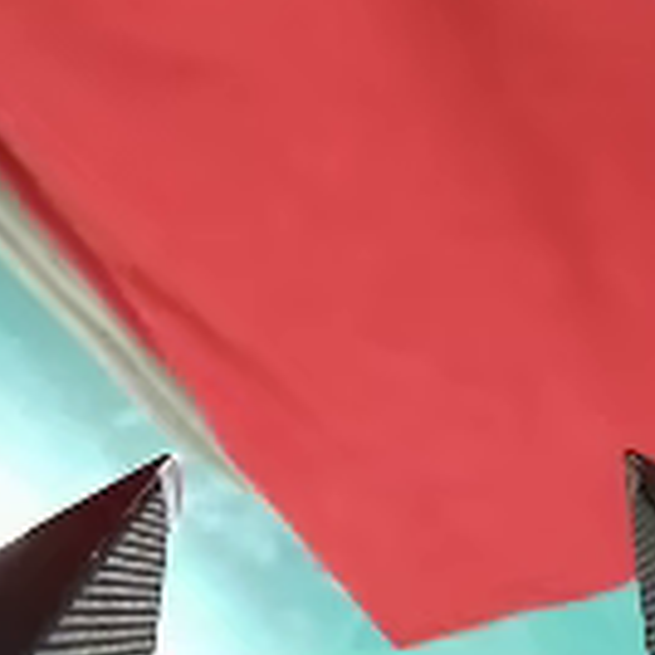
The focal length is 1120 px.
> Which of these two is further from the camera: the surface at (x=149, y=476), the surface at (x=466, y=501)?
The surface at (x=466, y=501).
